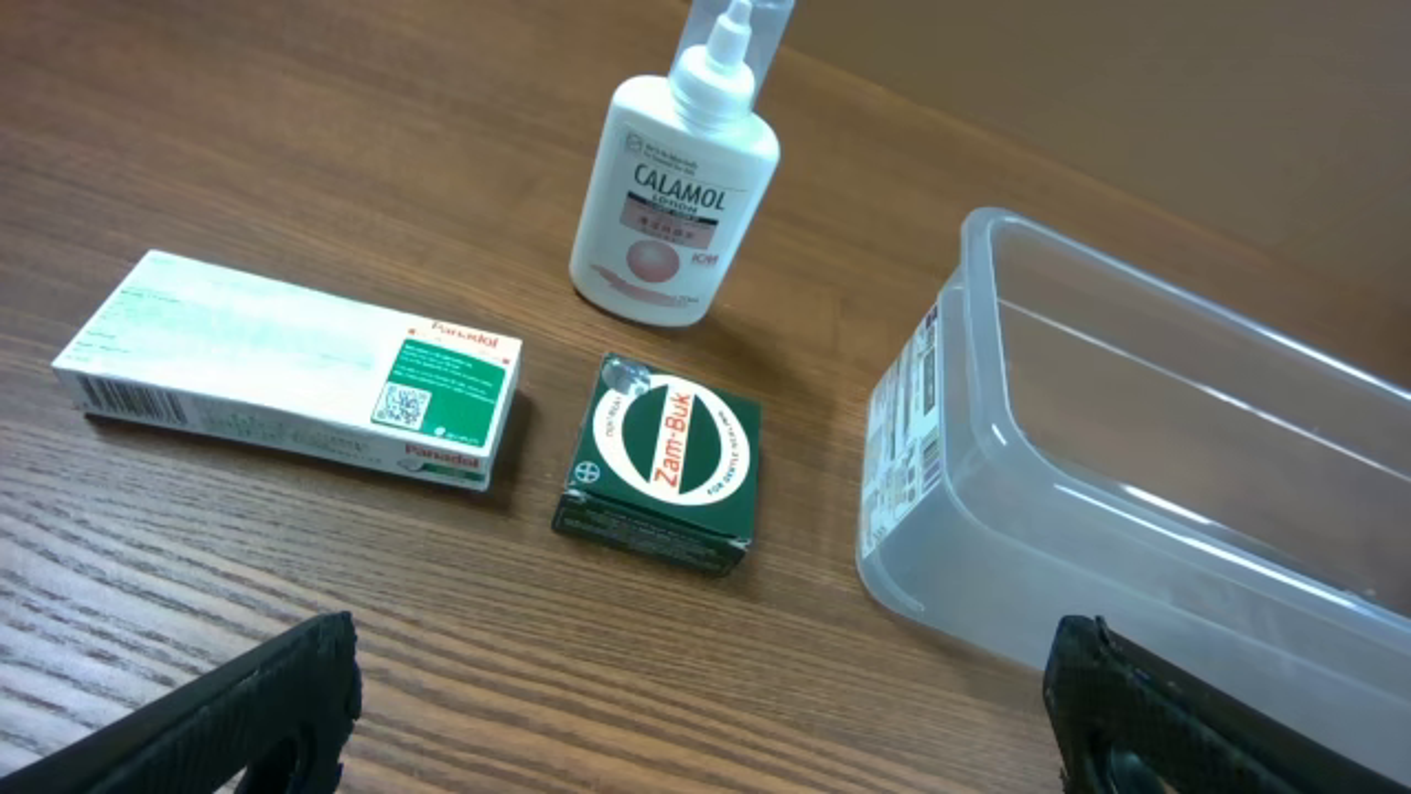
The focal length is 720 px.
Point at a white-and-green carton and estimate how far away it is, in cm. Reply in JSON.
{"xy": [228, 353], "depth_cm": 20.8}
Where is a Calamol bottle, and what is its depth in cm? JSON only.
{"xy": [688, 151], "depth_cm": 24.3}
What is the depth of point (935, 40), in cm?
53.7
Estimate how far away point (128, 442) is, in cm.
20.9
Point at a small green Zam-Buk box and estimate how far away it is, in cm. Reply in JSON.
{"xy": [658, 488], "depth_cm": 22.8}
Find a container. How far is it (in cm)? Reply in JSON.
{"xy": [1138, 466], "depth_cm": 33.4}
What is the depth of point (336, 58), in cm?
35.9
